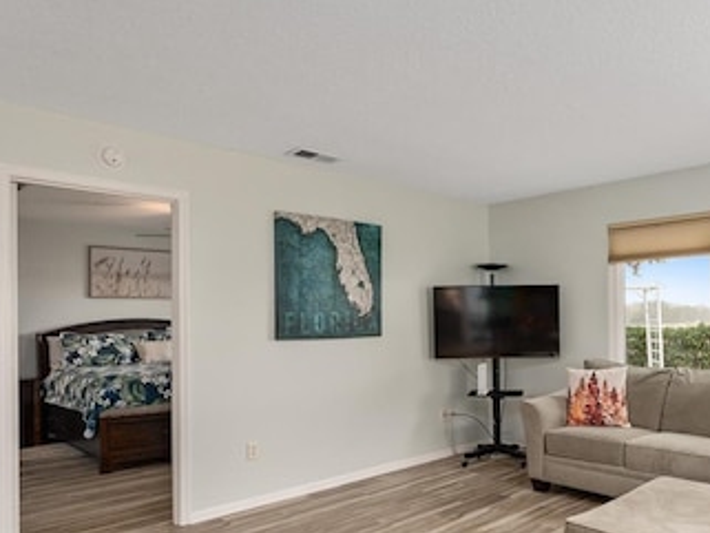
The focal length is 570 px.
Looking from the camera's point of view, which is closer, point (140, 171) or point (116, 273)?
point (140, 171)

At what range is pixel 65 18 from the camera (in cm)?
262

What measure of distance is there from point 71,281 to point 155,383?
90.7 inches

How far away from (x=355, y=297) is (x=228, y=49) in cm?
228

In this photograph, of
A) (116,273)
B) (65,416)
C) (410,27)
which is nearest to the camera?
(410,27)

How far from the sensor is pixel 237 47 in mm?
2712

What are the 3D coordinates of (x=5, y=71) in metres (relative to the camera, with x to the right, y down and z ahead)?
(-1.49, -0.83, 3.19)

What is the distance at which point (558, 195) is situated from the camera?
4.98 metres

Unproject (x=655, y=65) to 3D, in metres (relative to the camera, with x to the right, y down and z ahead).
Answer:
(1.35, -0.90, 2.45)

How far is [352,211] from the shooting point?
4.75m

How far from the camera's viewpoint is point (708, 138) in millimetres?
3310

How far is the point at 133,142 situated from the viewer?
3.93 metres

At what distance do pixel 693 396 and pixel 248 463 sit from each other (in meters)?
3.12

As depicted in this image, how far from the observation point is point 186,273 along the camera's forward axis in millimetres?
3990

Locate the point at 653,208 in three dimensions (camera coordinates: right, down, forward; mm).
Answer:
(2359, -469, 4205)

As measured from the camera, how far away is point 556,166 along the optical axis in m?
4.16

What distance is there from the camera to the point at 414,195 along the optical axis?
5.13m

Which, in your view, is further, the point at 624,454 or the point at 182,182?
the point at 182,182

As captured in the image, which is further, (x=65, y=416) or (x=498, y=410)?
(x=65, y=416)

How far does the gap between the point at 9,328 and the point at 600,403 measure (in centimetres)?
358

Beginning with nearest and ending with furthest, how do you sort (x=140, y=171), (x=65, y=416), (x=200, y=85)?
(x=200, y=85), (x=140, y=171), (x=65, y=416)

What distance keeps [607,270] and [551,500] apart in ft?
6.56

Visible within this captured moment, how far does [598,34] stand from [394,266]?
2.90 metres
